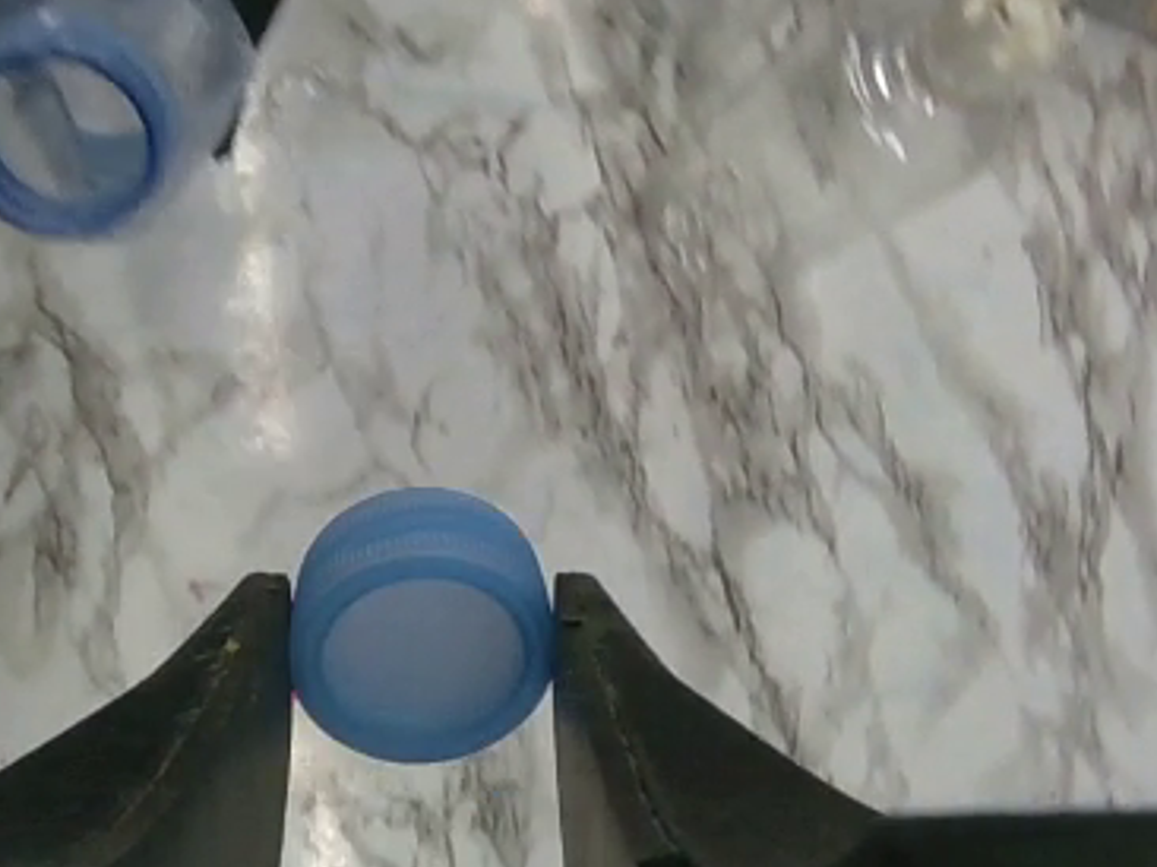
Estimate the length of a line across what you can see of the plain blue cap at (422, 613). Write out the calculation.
Real size ≈ 3.2 cm
Endpoints: (422, 488), (422, 760)
Apparent size = 760 - 488 = 272 px
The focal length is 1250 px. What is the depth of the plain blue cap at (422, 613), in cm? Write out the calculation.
Distance from the camera = focal length · real size / apparent size = 1250 · 3.2 / 272 = 14.7 cm
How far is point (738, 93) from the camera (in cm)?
51.4
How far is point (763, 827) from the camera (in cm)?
7.5
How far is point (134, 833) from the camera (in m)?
0.076
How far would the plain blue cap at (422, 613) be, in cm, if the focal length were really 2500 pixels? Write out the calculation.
Distance from the camera = focal length · real size / apparent size = 2500 · 3.2 / 272 = 29.4 cm
